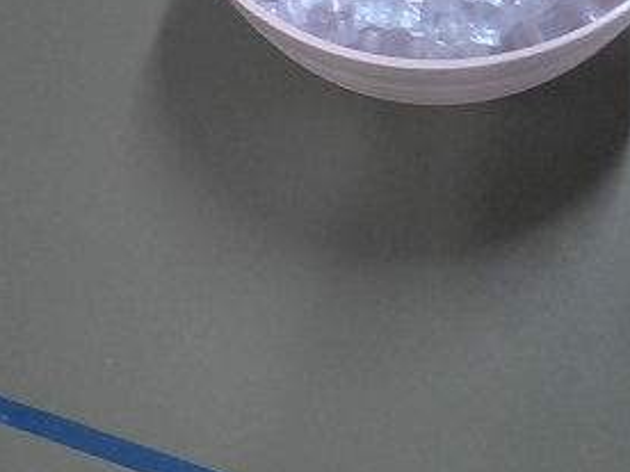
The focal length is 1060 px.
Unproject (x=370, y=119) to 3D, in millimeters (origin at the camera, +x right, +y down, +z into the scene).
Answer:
(24, -49, 446)

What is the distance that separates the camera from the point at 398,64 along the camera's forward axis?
35.3 centimetres

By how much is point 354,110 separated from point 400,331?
0.098m

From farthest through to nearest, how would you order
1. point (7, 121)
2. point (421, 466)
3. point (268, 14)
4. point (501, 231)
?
point (7, 121) → point (501, 231) → point (421, 466) → point (268, 14)

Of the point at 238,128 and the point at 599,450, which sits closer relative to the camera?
the point at 599,450

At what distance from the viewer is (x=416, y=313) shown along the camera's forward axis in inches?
16.36

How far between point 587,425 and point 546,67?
13.4 centimetres

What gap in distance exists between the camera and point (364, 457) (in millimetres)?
398

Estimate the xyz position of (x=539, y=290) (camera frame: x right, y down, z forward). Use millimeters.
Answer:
(89, 22, 414)

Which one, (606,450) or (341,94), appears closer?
(606,450)

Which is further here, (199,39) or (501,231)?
(199,39)

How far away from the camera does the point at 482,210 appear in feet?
1.403

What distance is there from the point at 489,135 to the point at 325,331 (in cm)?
10.7

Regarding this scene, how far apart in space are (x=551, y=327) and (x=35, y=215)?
0.217 metres

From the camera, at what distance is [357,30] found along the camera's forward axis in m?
0.405

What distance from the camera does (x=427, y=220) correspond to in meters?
0.428

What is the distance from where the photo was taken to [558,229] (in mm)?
422

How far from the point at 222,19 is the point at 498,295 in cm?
17.3

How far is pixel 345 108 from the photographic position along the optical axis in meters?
0.449

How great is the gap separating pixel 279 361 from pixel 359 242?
5.8 centimetres

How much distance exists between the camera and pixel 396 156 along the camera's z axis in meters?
0.439

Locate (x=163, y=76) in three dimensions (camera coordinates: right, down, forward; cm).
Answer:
(-6.6, -6.9, 46.3)

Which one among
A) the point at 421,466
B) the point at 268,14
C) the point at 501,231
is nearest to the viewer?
the point at 268,14
